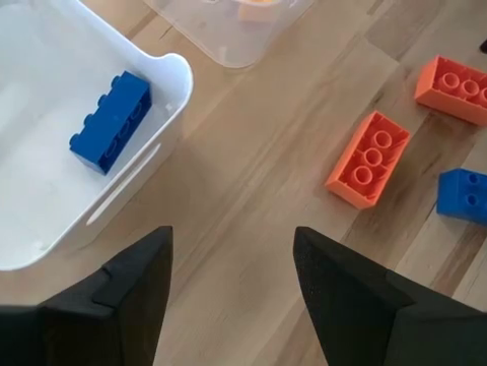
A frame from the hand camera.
Is the left half of the image free of the orange three-stud block at pixel (363, 169)?
Options: yes | no
=> yes
If the orange three-stud block at pixel (363, 169) were slid straight toward the blue block at pixel (97, 143), would it move left or right across the image?
Options: right | left
=> left
Along the camera's left-right direction, which way would the orange-yellow block at pixel (458, 90) have to move to get closer to the blue block at pixel (97, 143): left or right?
Options: right | left
=> left
